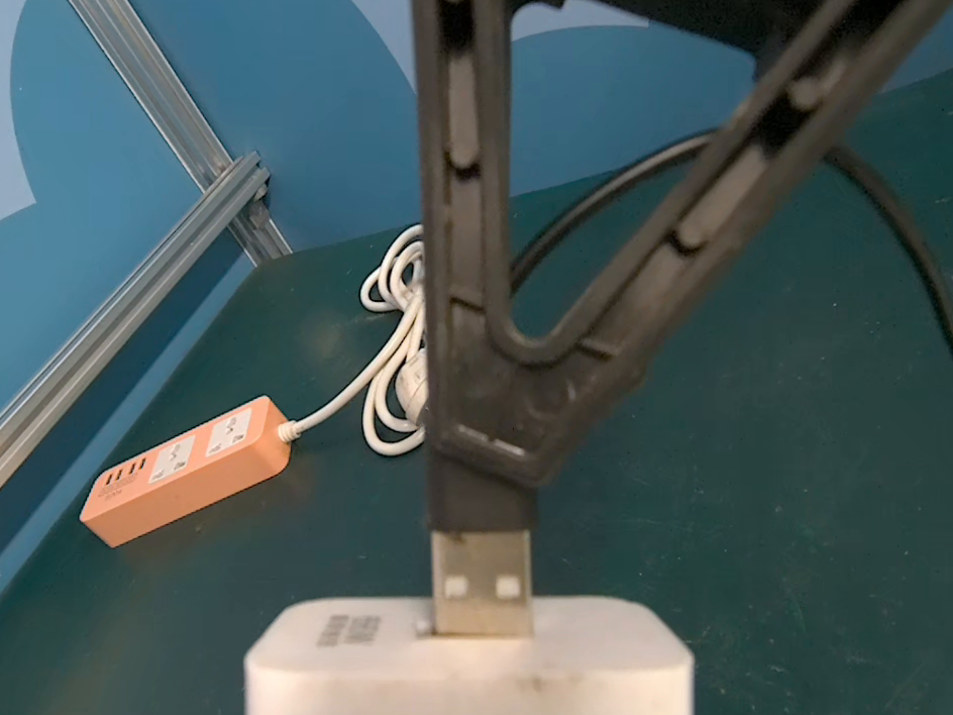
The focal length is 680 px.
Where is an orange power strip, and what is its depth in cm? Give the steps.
Location: (230, 452)
Opposite edges: (83, 523), (277, 431)
Span in pixels = √((277 - 83)² + (523 - 431)²) = 215 px
Physical span ≈ 15.0 cm
Distance from the camera = focal length × physical span / span in pixels = 680 × 15.0 / 215 = 47.4 cm
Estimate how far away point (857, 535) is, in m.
0.262
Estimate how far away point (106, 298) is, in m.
0.620
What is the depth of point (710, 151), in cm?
6.2
